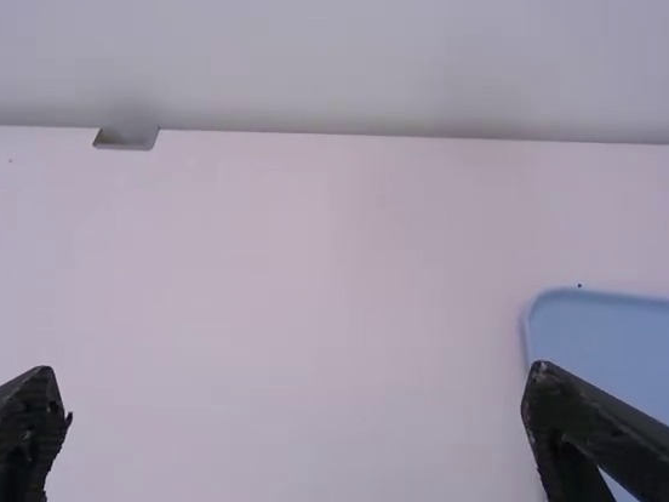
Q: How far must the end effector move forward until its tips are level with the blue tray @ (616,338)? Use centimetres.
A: Approx. 19.0 centimetres
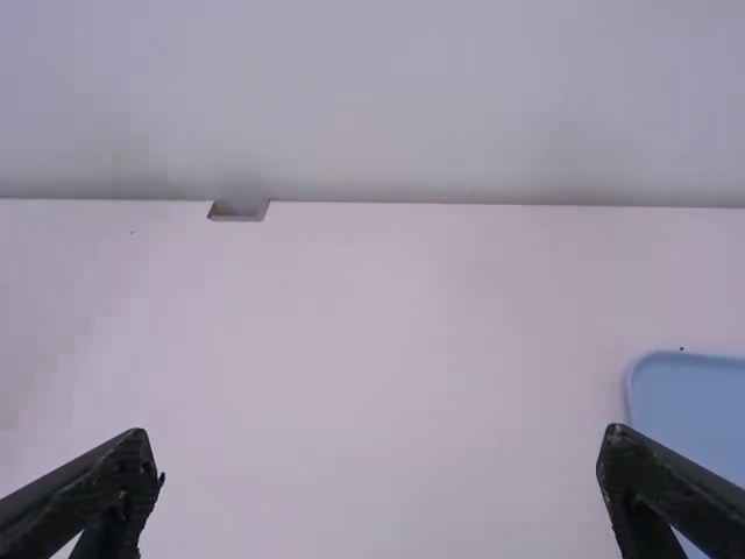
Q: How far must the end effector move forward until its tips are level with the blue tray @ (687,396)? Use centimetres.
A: Approx. 18.7 centimetres
